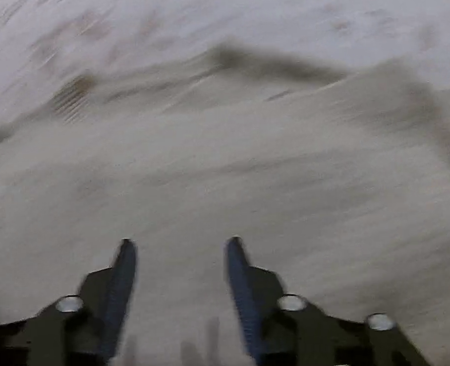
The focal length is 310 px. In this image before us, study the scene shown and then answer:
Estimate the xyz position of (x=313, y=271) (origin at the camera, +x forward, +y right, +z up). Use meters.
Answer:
(0.159, 0.049, -0.048)

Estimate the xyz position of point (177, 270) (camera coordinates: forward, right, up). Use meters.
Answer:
(0.174, -0.027, -0.052)

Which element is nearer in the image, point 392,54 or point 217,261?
point 217,261

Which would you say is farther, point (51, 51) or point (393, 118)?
point (51, 51)

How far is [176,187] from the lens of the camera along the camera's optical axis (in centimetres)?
19.4

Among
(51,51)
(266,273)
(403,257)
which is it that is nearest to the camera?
(266,273)

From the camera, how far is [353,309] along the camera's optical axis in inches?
5.79

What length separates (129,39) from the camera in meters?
0.303

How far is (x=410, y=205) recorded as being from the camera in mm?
157

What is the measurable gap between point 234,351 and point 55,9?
1.712 feet

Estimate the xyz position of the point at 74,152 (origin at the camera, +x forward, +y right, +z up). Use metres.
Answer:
(0.223, -0.119, 0.024)

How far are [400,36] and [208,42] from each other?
191 millimetres

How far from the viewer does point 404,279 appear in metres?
0.144

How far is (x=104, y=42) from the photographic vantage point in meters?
0.313

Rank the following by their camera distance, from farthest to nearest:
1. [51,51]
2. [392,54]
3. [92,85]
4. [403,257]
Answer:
1. [51,51]
2. [92,85]
3. [392,54]
4. [403,257]

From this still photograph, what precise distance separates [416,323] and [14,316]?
10.82 inches

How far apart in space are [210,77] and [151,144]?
2.69 inches

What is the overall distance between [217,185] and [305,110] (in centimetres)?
7.7

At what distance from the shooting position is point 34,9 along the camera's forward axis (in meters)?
0.411

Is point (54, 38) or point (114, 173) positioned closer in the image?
point (114, 173)

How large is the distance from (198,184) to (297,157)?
6.4cm

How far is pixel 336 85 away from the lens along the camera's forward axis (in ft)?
0.651

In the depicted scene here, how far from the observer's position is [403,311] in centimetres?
13.9
